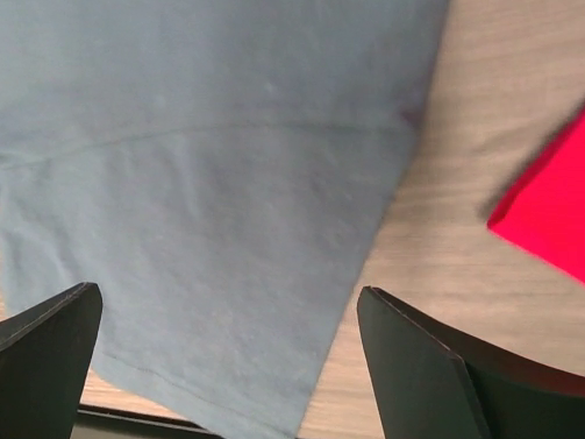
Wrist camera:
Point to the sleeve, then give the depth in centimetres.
<209, 301>, 23.2 centimeters

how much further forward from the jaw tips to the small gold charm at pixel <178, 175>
There isn't a small gold charm in this view.

